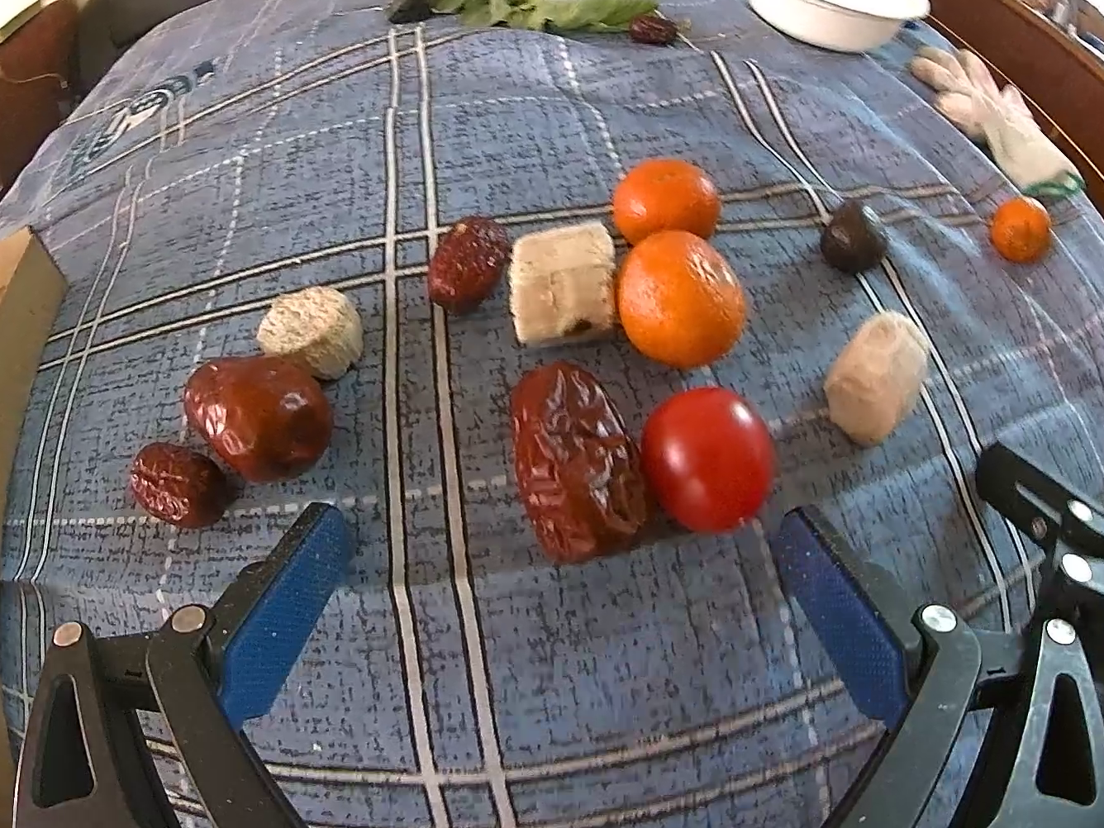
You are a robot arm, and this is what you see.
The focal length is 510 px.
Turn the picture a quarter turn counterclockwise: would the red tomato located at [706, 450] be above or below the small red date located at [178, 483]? Above.
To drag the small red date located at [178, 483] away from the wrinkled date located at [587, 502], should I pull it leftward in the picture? Yes.
